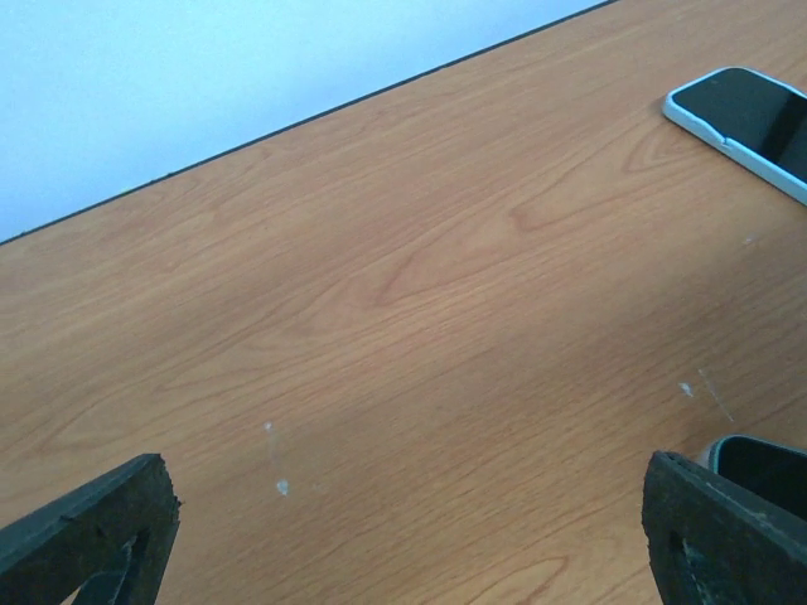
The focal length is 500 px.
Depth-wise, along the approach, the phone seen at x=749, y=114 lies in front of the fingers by 296 millimetres.
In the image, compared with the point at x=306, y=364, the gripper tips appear lower.
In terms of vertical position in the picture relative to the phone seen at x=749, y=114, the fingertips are further down.
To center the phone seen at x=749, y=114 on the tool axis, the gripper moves 240 millimetres right and 49 millimetres up.
